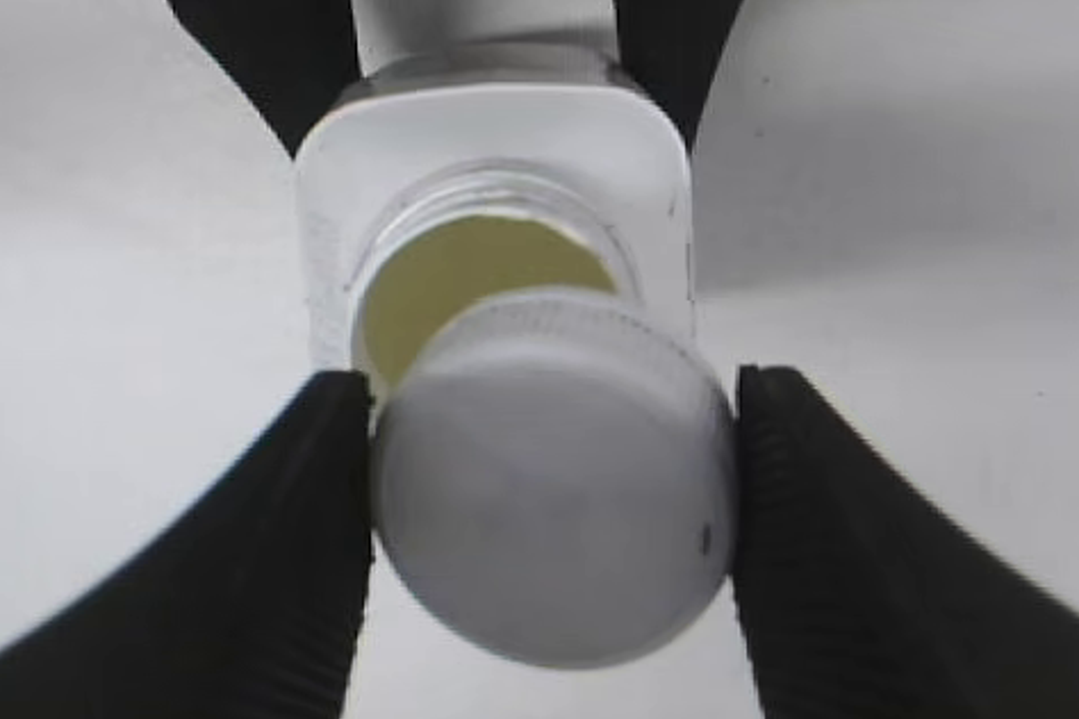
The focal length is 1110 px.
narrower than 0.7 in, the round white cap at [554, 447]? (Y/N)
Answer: N
